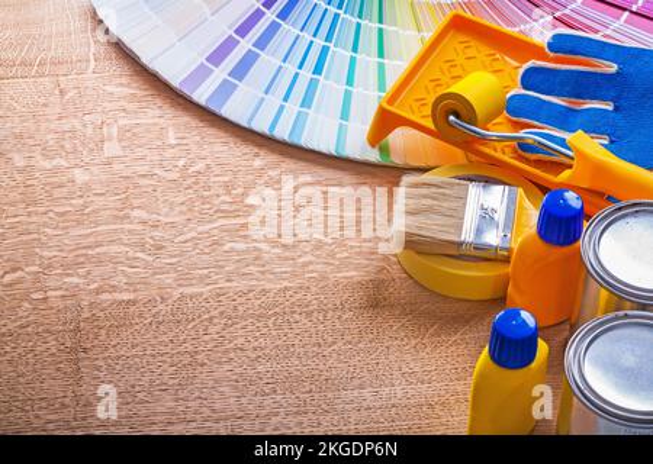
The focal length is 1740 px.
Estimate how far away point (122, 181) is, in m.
1.274
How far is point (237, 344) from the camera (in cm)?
116.1
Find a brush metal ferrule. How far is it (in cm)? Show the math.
Position in the image: (489, 221)
Opposite edges: (483, 257), (494, 184)
Apparent span = sqrt((494 - 483)^2 + (257 - 184)^2) = 74 px
Actual span: about 4.9 cm
Depth = focal length * actual span / apparent span = 1740 * 4.9 / 74 = 115.2 cm
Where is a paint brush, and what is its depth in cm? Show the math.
Position in the image: (462, 218)
Opposite edges: (395, 216), (536, 222)
Apparent span = sqrt((536 - 395)^2 + (222 - 216)^2) = 141 px
Actual span: about 9.5 cm
Depth = focal length * actual span / apparent span = 1740 * 9.5 / 141 = 117.2 cm
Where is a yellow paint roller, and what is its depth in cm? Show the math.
Position in the image: (469, 105)
Opposite edges: (436, 128), (499, 83)
Apparent span = sqrt((499 - 436)^2 + (128 - 83)^2) = 77 px
Actual span: about 5.5 cm
Depth = focal length * actual span / apparent span = 1740 * 5.5 / 77 = 124.3 cm
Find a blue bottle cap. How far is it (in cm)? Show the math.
Position in the image: (514, 338)
Opposite edges: (510, 367), (517, 308)
Apparent span = sqrt((517 - 510)^2 + (367 - 308)^2) = 59 px
Actual span: about 3.6 cm
Depth = focal length * actual span / apparent span = 1740 * 3.6 / 59 = 106.2 cm
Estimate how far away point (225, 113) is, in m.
1.311
